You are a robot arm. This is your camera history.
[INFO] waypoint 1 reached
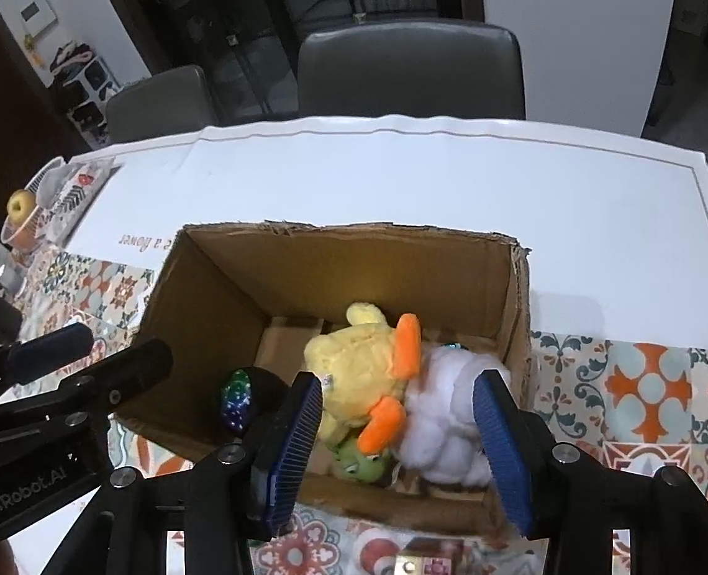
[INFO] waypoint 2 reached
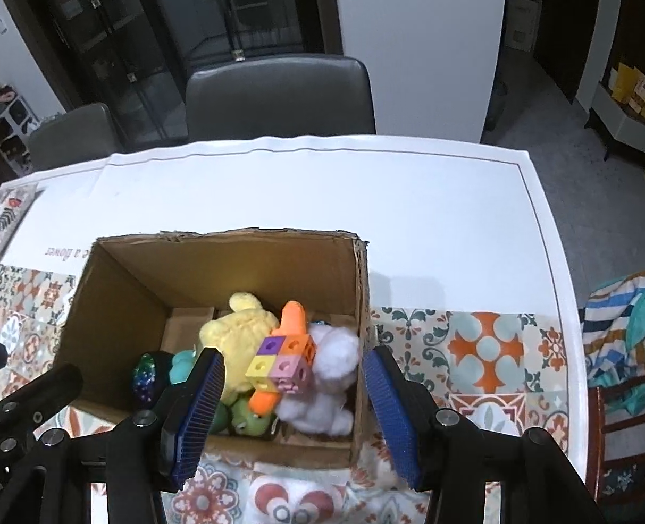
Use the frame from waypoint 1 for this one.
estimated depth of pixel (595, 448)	0.224 m.
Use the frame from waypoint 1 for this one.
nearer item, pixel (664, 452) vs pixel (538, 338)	Pixel (664, 452).
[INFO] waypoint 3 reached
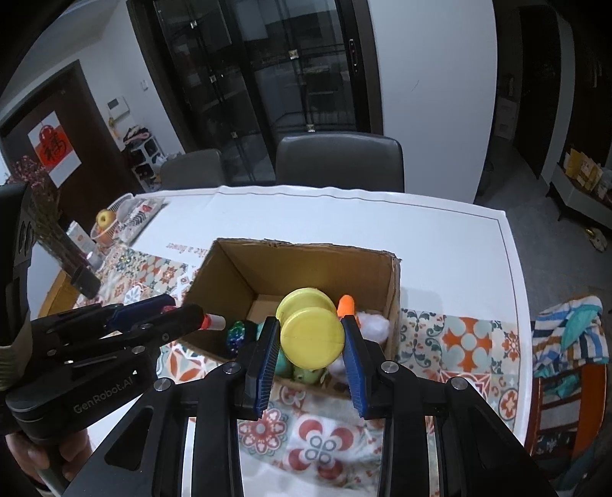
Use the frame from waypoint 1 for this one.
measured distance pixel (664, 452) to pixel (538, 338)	0.147 m.
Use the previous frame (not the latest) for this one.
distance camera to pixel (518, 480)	0.058 m.
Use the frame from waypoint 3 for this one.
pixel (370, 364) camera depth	0.076 m.
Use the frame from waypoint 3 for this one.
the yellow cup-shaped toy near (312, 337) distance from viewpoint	0.102 m.
